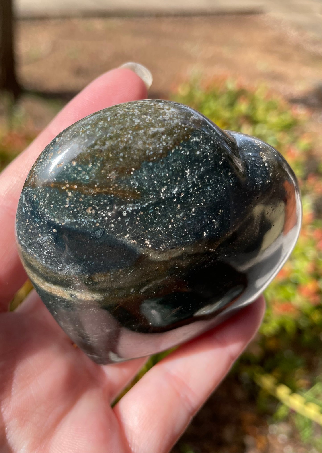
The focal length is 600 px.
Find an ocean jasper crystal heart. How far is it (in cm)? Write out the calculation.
Location: (152, 227)
Edges: (25, 267), (295, 181)
Size in pixels = √((295 − 25)² + (267 − 181)²) = 283 px
True size ≈ 7.0 cm
Depth = focal length × true size / size in pixels = 600 × 7.0 / 283 = 14.8 cm
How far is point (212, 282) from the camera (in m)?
0.153
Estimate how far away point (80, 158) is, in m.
0.146
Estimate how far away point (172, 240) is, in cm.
14.5
